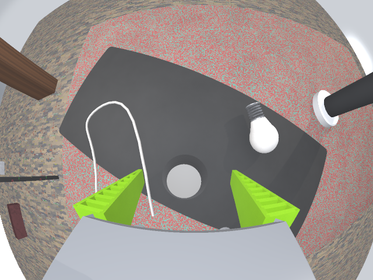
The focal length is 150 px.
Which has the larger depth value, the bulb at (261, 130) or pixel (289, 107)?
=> Pixel (289, 107), by depth.
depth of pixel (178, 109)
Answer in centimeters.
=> That's 24.4 centimeters.
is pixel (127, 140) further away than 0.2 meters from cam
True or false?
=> true
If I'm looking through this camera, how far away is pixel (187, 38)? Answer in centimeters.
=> Looks like 27.1 centimeters.
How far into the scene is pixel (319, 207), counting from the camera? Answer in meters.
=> That's 0.210 meters.
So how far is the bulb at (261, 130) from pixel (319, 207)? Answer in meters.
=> Best guess: 0.258 meters.
